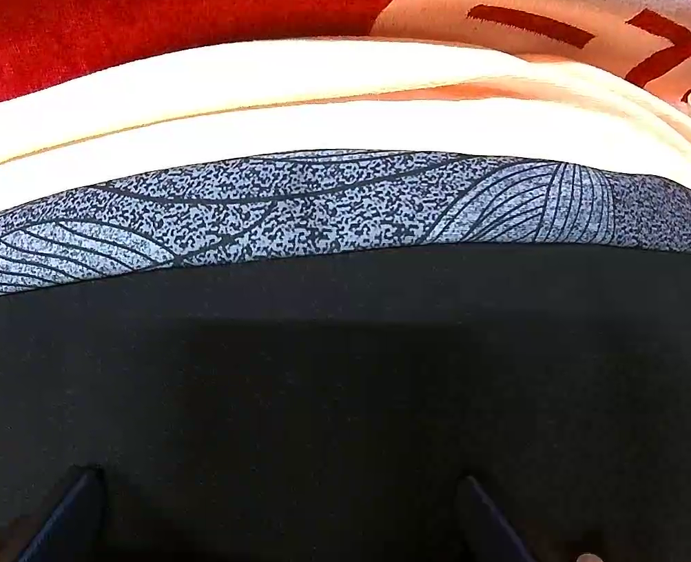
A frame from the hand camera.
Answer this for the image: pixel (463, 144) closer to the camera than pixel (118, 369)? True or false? false
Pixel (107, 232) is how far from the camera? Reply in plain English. Seen from the camera, pixel (107, 232) lies at a depth of 110 millimetres.
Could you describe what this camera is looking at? Several layers of fabric lie across the view, with a large black area filling the lower part. Above it are a patterned band, some pale cloth, and red and orange material at the top. Dark gripper fingers poke in at the bottom corners.
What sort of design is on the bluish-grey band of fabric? Dark curving lines over a speckled texture
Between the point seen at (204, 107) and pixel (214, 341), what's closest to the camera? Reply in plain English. Depth-wise, of the point seen at (204, 107) and pixel (214, 341), the nearer is pixel (214, 341).
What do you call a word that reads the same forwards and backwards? It is called a palindrome.
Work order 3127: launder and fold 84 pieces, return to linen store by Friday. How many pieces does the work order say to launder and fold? 84 pieces
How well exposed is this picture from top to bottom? The exposure is uneven, with the pale cloth nearly blown out and the lower area very dark.
